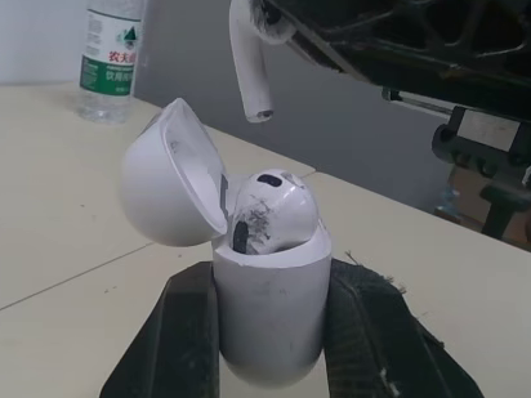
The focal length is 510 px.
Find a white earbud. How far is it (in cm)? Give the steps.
Location: (275, 219)
Edges: (235, 212), (318, 212)
Span in pixels = 318 − 235 = 83 px
Physical span ≈ 1.3 cm
Distance = focal length × physical span ÷ span in pixels = 510 × 1.3 ÷ 83 = 8.0 cm
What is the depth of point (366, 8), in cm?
7.9
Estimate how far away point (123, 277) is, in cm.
32.8
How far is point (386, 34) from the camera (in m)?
0.081
